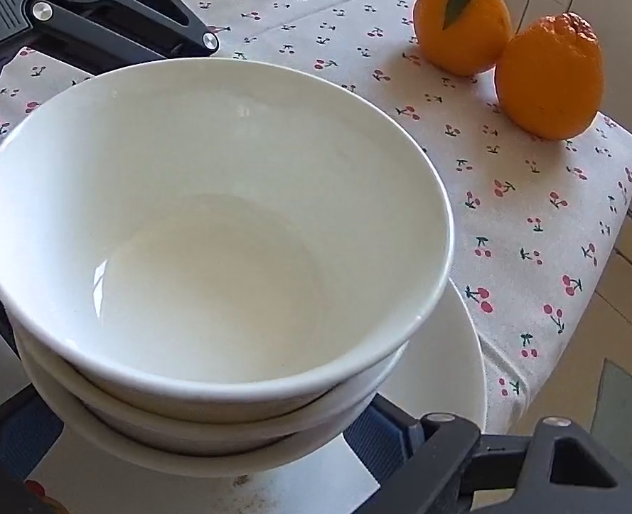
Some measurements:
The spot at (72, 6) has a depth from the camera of 14.9 cm.
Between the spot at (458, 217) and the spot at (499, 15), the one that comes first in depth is the spot at (458, 217).
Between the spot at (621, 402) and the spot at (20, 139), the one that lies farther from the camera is the spot at (621, 402).
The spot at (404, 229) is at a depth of 11.8 cm.
